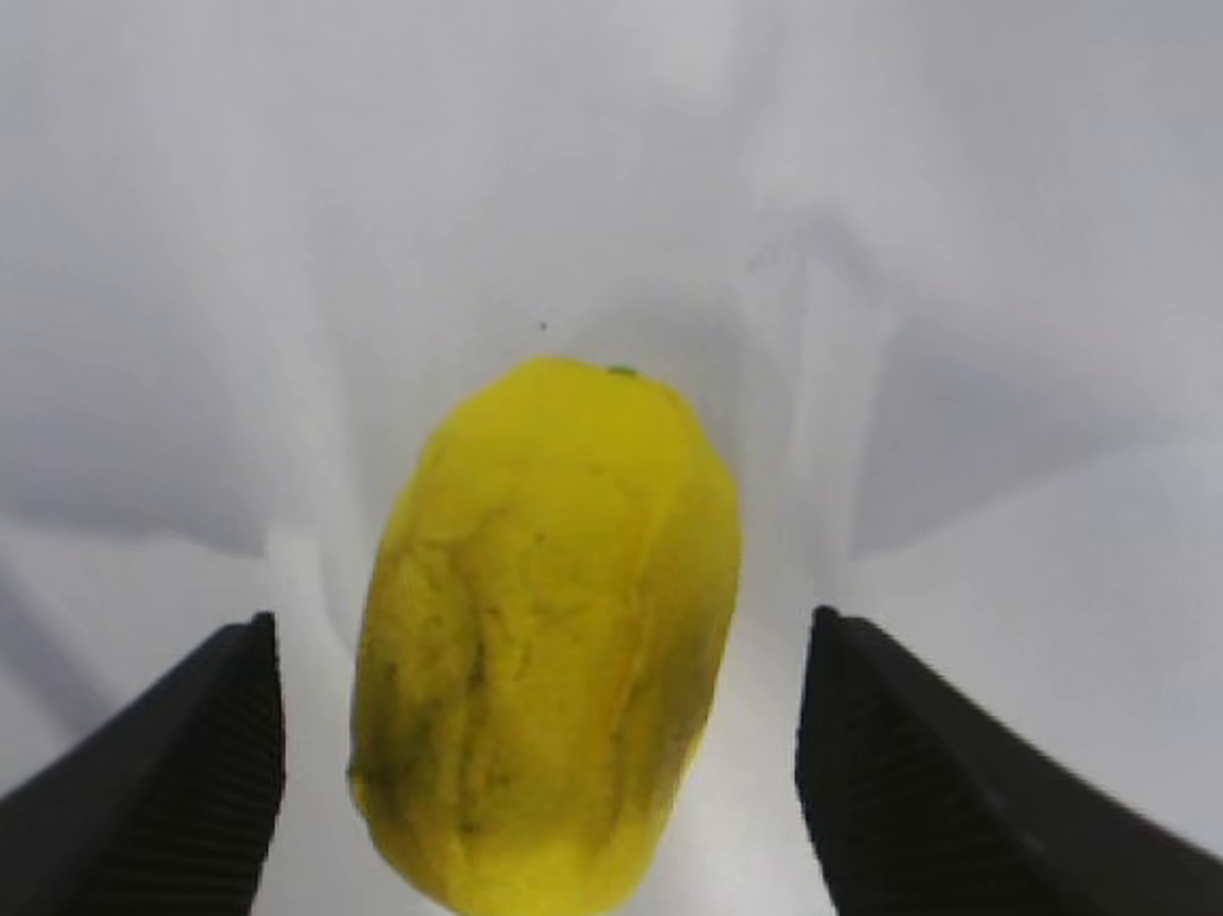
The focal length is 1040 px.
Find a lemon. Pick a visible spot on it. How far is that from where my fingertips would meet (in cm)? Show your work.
Where the fingertips would meet: at (535, 692), depth ≈ 12.1 cm
Lemon: at (542, 642), depth ≈ 10.6 cm
Ahead = object depth − fingertip depth = 10.6 − 12.1 = -1.5 cm
Right of the fingertips ≈ 0.1 cm
Down from the fingertips ≈ -0.8 cm
Total distance = √(ahead² + right² + down²) = √((-1.5)² + 0.1² + (-0.8)²) = 1.7 cm
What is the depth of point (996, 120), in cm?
14.2
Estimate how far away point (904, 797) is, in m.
0.093
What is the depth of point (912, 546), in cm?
14.5
